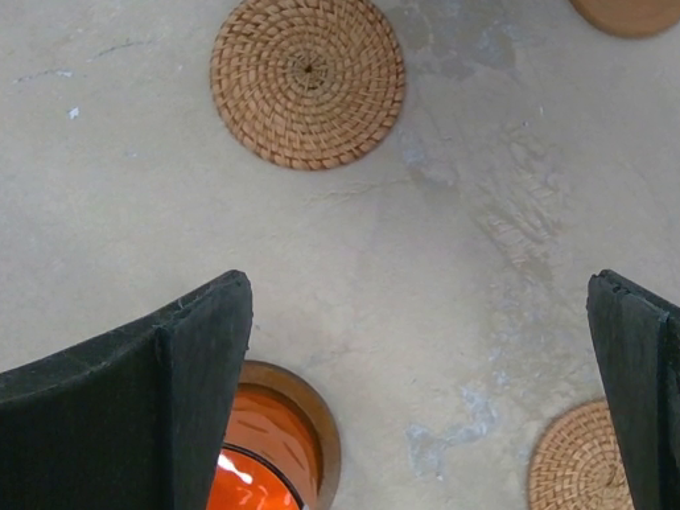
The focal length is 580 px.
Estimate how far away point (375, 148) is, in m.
0.329
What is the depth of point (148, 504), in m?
0.094
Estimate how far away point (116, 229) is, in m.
0.310
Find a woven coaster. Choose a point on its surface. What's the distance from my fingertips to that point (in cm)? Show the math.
Where the fingertips would meet: pixel (419, 282), depth ≈ 15.0 cm
Woven coaster: pixel (308, 56), depth ≈ 32.1 cm
Ahead = object depth − fingertip depth = 32.1 − 15.0 = 17.1 cm
Right of the fingertips ≈ -6.4 cm
Down from the fingertips ≈ -10.9 cm
Straight-line distance = √(ahead² + right² + down²) = √(17.1² + (-6.4)² + (-10.9)²) = 21.3 cm
